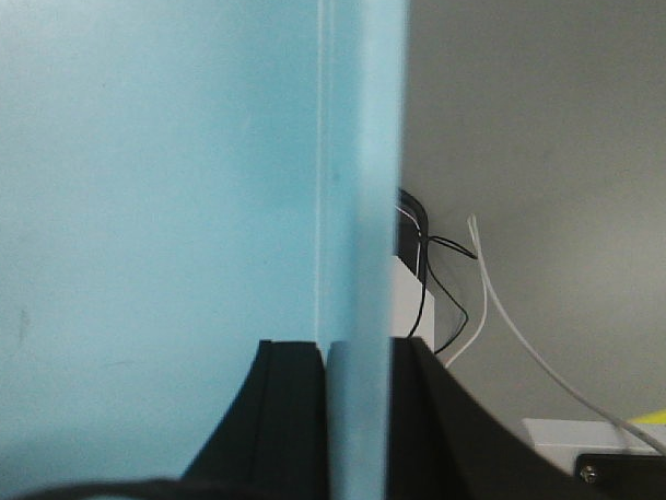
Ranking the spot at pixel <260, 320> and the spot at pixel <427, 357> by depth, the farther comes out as the spot at pixel <260, 320>.
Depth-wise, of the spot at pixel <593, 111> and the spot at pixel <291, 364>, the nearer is the spot at pixel <291, 364>.
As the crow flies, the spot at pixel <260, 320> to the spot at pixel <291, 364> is 8.5 centimetres.
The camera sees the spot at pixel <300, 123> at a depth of 17.5 centimetres.
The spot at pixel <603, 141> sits 100.7 centimetres from the camera.
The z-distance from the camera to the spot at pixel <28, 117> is 16.8 centimetres.
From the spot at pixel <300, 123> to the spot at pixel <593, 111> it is 98.8 centimetres.
